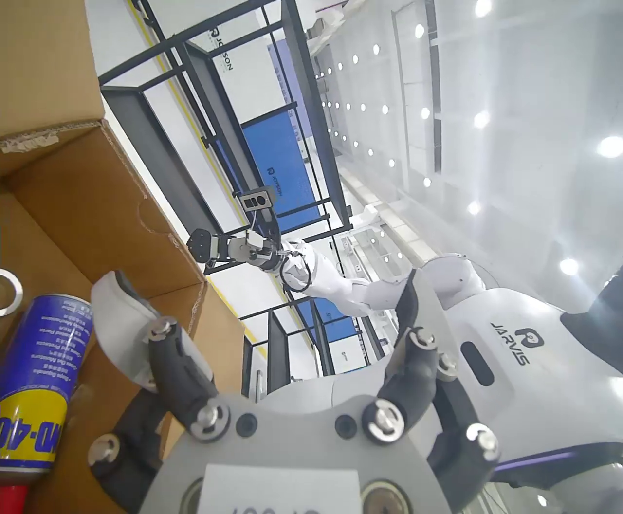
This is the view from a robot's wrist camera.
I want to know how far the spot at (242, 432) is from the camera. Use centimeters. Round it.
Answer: 5 cm
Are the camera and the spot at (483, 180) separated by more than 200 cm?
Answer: yep
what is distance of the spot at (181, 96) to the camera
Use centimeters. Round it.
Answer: 257 cm
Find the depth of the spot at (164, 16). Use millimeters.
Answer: 2013 mm
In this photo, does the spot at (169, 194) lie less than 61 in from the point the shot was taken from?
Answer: yep
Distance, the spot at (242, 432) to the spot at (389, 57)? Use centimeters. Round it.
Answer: 656 cm
